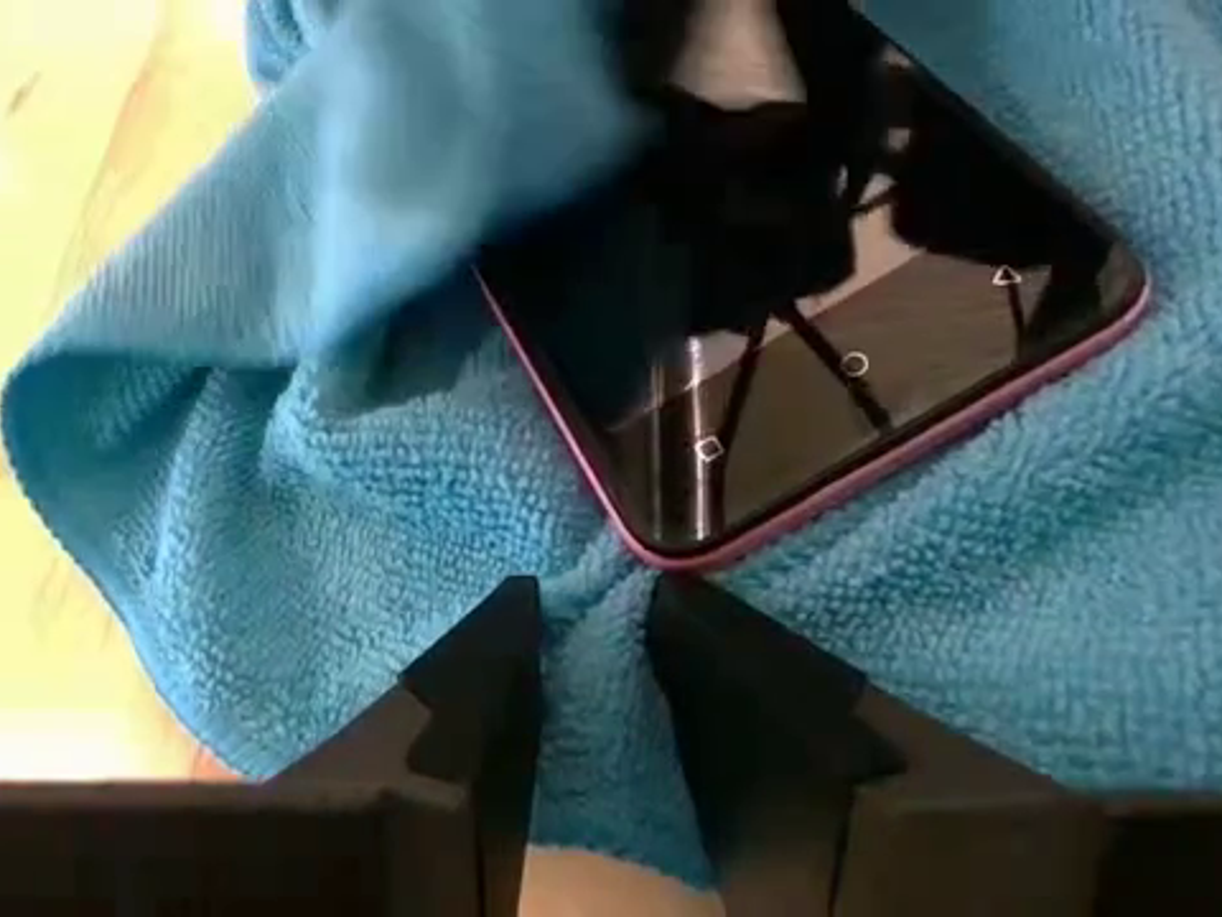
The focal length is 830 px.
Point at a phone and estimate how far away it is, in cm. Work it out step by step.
Pixel: (808, 294)
Edges: (553, 415), (1004, 138)
Size in the image = √((1004 − 553)² + (415 − 138)²) = 529 px
Actual size ≈ 7.3 cm
Depth = focal length × actual size ÷ size in the image = 830 × 7.3 ÷ 529 = 11.5 cm
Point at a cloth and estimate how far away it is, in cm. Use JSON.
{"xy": [294, 467], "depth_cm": 12.9}
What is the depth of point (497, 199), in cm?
12.7
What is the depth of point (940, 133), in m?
0.116
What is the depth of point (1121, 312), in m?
0.101
